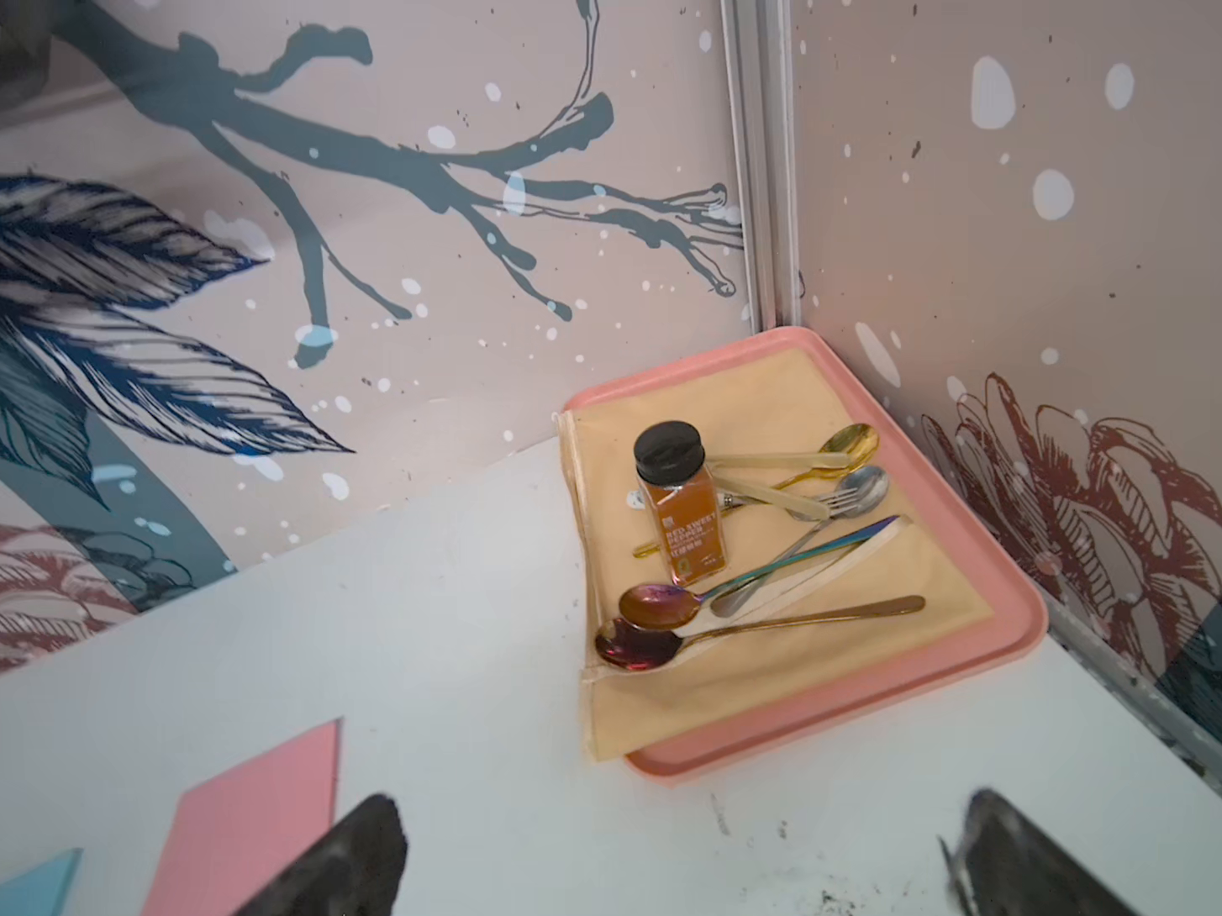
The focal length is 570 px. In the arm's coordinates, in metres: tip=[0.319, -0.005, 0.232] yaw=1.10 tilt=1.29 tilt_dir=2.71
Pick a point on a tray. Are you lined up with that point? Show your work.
Tray: at (825, 706)
Where the gripper would land, going straight down: below the picture
Gap right in the picture ≈ 0.049 m
Gap up in the picture ≈ 0.131 m
Picture right, in the arm's axes = (cos(yaw), sin(yaw)) = (cos(1.10), sin(1.10)) = (0.454, 0.891)
Picture up, in the arm's axes = (-sin(yaw), cos(yaw)) = (-0.891, 0.454)
Move = gap right × picture right + gap up × picture up = 0.049 × (0.454, 0.891) + 0.131 × (-0.891, 0.454) = (-0.094, 0.103) m
Goal = tip + move = (0.319, -0.005) + (-0.094, 0.103) = (0.225, 0.098) m
Distance to move = √((-0.094)² + 0.103²) = 0.139 m
Lined up (within 0.02 m)? 0.139 ≥ 0.02, so no
